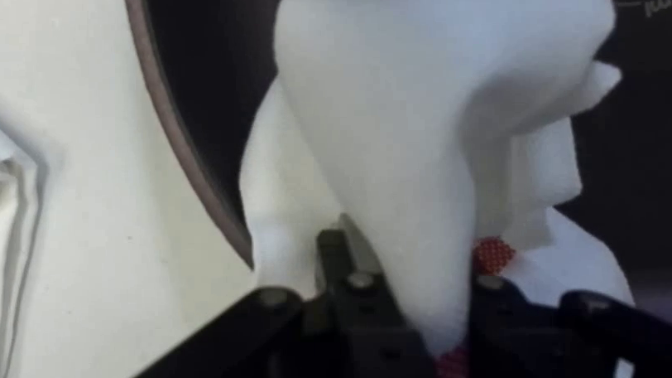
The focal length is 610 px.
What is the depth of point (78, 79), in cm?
24.9
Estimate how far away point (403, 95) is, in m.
0.12
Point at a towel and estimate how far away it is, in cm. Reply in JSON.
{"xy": [411, 137], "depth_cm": 11.7}
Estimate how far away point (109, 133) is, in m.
0.25
